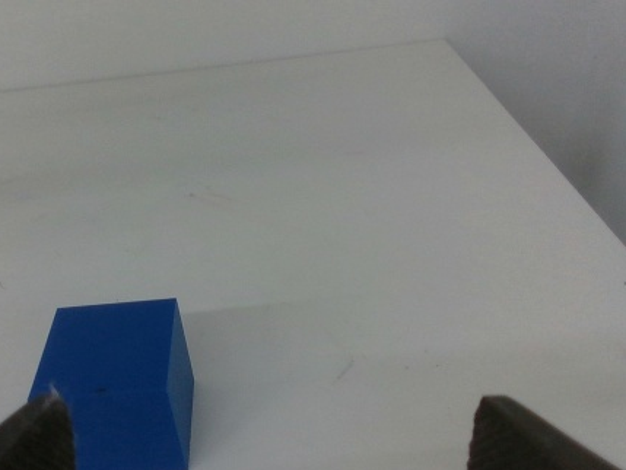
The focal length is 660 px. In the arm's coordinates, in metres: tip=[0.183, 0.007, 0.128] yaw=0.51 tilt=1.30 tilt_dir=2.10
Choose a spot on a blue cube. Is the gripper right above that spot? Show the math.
Blue cube: at (116, 367)
Spot straight below the gripper: below the picture
Gap right in the picture: about -0.059 m
Gap up in the picture: about 0.102 m
Picture right, in the arm's axes = (cos(yaw), sin(yaw)) = (cos(0.51), sin(0.51)) = (0.873, 0.488)
Picture up, in the arm's axes = (-sin(yaw), cos(yaw)) = (-0.488, 0.873)
Move = gap right * picture right + gap up * picture up = -0.059 * (0.873, 0.488) + 0.102 * (-0.488, 0.873) = (-0.101, 0.060) m
Goal = tip + move = (0.183, 0.007) + (-0.101, 0.060) = (0.082, 0.067) m
Length of the move = sqrt((-0.101)^2 + 0.060^2) = 0.117 m
Lined up (within 0.02 m)? 0.117 >= 0.02, so no
